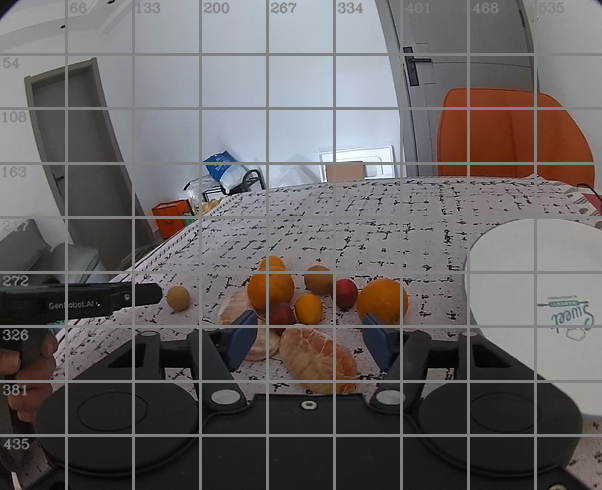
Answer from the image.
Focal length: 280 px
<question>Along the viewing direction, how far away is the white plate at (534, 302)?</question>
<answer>About 0.17 m.</answer>
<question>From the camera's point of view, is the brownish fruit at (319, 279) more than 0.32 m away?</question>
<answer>no</answer>
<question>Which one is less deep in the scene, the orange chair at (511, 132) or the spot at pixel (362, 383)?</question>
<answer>The spot at pixel (362, 383) is closer to the camera.</answer>
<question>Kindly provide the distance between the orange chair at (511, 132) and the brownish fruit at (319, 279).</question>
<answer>The distance is about 0.69 m.</answer>
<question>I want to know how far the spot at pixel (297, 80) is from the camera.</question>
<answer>The spot at pixel (297, 80) sits about 1.53 m away.</answer>
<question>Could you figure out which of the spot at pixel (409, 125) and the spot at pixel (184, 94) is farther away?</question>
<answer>I'd go with the spot at pixel (184, 94).</answer>
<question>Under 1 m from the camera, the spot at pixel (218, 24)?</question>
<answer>no</answer>
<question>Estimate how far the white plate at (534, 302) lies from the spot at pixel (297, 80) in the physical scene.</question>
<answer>The distance is about 1.76 m.</answer>
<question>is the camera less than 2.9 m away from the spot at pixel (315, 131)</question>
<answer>yes</answer>
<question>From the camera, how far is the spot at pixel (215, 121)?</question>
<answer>I'd estimate 1.87 m.</answer>
